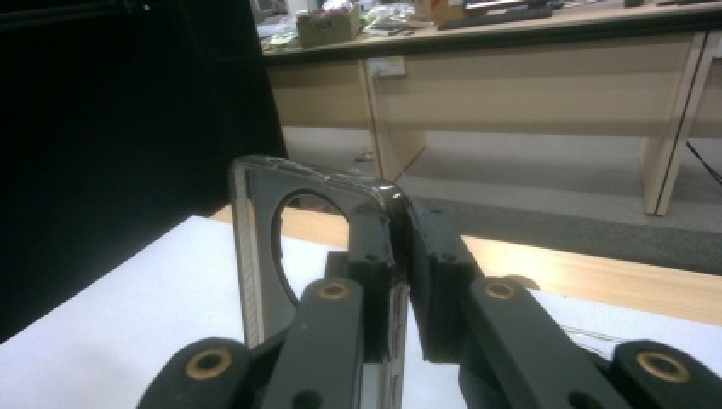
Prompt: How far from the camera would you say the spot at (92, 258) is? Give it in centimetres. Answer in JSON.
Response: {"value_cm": 109.6}

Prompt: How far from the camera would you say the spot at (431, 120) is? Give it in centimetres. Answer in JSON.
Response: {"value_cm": 171.8}

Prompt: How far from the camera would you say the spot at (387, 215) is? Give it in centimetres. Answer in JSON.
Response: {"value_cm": 10.5}

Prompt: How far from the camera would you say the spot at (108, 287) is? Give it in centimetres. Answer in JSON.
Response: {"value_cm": 52.0}

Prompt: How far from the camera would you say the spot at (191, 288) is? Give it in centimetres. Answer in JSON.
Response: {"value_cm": 48.9}

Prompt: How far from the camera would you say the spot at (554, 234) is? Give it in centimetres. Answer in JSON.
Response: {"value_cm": 150.0}

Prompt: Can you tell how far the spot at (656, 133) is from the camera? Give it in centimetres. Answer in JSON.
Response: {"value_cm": 136.4}

